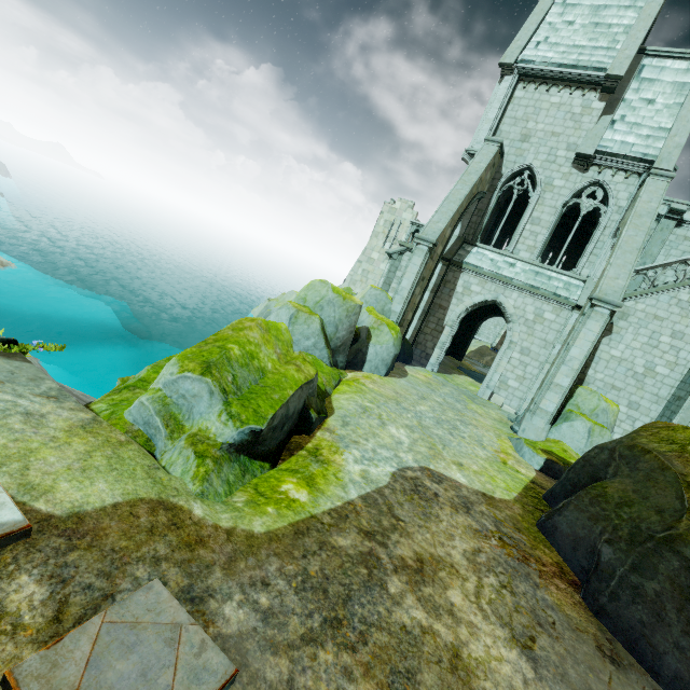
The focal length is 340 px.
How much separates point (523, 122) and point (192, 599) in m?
22.3

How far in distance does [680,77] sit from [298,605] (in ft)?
84.1

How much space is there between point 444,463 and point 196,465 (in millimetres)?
5785

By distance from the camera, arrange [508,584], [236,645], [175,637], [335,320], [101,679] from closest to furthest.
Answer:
[101,679] → [175,637] → [236,645] → [508,584] → [335,320]

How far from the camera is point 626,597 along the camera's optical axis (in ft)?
16.5

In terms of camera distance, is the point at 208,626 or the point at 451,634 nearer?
the point at 208,626

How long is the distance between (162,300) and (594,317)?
255 feet

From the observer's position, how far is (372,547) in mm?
4676

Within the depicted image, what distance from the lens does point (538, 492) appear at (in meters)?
8.77

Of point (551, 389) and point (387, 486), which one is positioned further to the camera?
point (551, 389)

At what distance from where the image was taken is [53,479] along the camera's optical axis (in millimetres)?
3527

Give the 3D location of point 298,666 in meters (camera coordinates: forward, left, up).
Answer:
(2.96, 0.40, -2.76)

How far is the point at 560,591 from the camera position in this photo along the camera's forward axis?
536 centimetres

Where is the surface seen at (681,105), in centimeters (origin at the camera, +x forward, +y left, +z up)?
(1566, -1530, 1089)

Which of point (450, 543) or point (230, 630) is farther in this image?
point (450, 543)

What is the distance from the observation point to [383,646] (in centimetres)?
345

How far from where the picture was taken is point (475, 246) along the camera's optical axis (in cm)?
1836

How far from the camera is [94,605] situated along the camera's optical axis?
2680mm

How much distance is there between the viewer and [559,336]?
630 inches

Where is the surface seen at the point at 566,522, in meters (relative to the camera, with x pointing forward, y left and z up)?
(6.58, -4.23, -3.38)

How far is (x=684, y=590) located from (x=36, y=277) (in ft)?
142

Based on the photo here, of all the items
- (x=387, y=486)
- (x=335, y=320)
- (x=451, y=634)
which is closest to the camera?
(x=451, y=634)

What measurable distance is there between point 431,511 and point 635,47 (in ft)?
72.3
